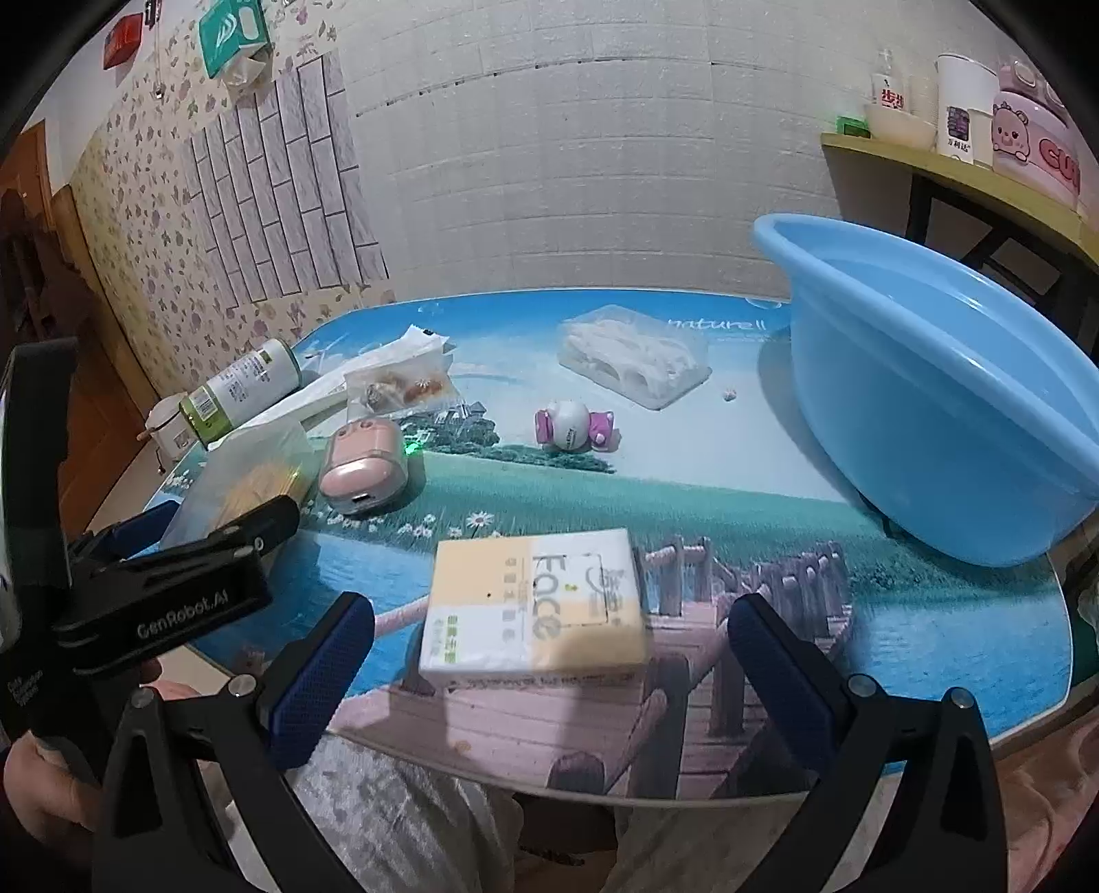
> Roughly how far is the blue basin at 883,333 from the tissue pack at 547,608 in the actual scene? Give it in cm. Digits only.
12.8
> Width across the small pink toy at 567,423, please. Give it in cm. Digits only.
2.2
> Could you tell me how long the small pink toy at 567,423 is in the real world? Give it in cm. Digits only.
3.4
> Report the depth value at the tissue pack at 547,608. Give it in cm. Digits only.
11.3
